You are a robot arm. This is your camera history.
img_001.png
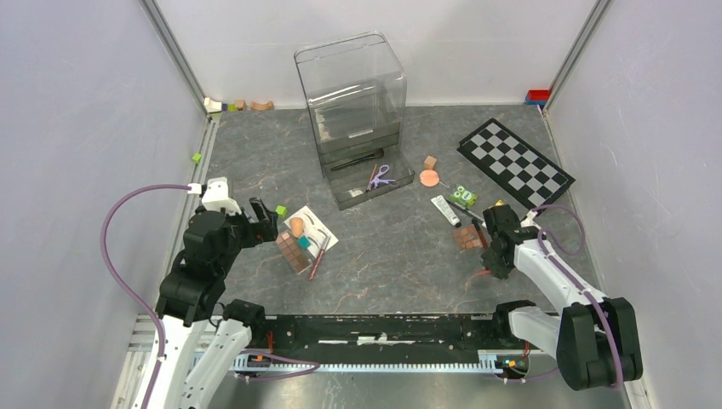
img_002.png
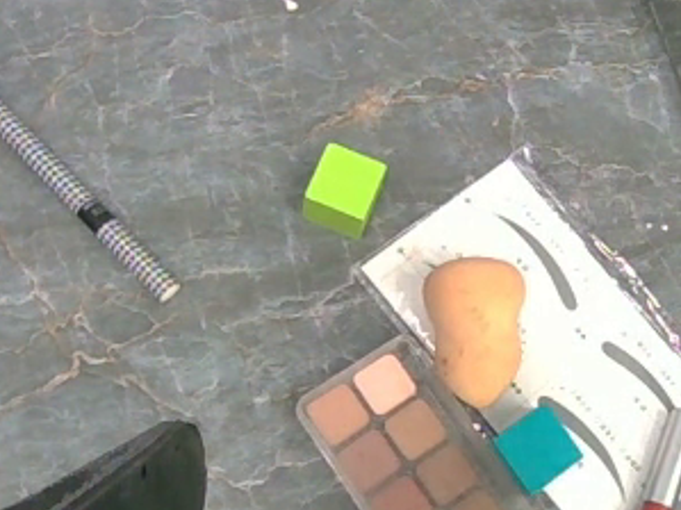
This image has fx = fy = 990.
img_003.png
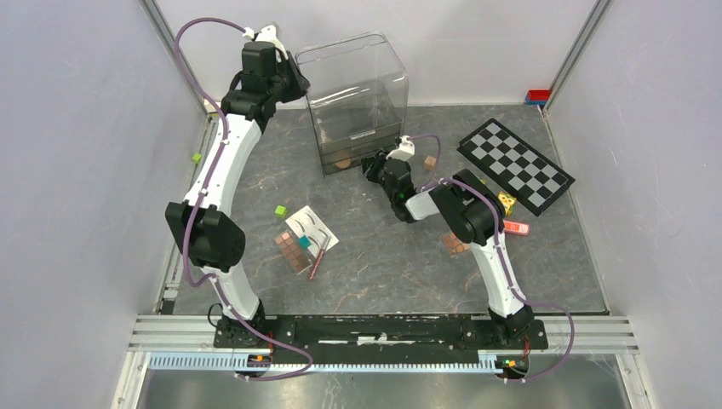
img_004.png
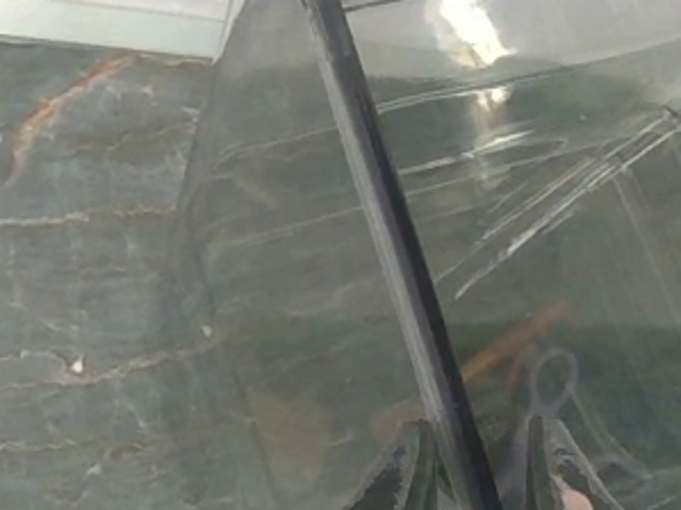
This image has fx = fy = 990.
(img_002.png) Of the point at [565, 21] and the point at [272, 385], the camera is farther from the point at [565, 21].
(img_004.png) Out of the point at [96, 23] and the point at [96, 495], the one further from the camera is the point at [96, 23].
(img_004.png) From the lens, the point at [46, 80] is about 0.478 m away.
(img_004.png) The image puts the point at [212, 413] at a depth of 0.446 m.
